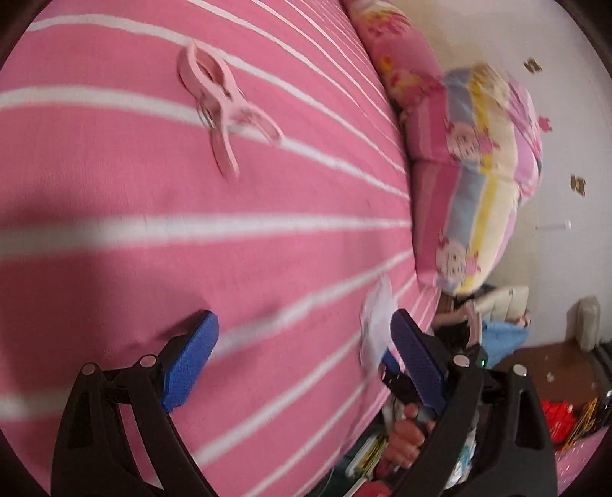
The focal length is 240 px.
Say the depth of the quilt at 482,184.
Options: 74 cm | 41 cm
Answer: 41 cm
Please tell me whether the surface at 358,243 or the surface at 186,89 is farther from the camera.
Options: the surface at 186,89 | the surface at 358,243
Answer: the surface at 358,243
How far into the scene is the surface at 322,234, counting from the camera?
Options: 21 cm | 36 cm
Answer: 21 cm
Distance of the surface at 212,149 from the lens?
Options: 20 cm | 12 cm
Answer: 12 cm
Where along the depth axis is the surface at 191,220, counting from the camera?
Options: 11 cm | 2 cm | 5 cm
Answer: 11 cm
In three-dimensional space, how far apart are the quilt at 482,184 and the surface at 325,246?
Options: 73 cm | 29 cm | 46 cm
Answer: 46 cm
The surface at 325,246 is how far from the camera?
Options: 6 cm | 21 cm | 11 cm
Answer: 21 cm
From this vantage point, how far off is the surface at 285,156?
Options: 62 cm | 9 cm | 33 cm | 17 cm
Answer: 17 cm
